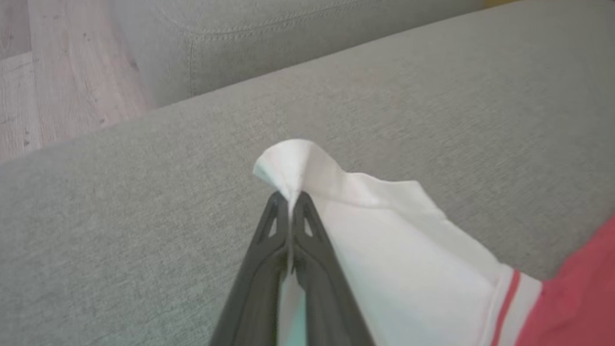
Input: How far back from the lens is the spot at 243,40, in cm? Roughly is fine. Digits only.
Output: 31
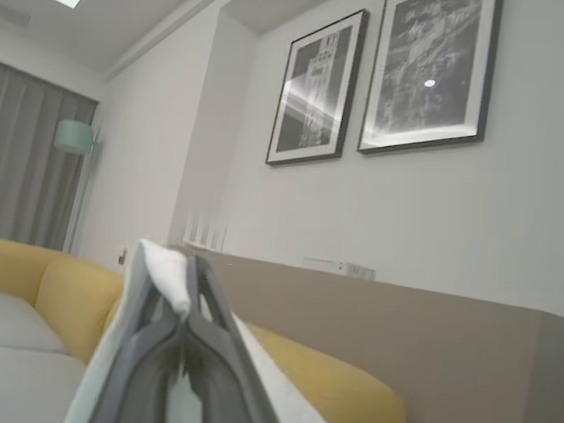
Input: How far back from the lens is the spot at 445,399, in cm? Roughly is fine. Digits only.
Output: 96
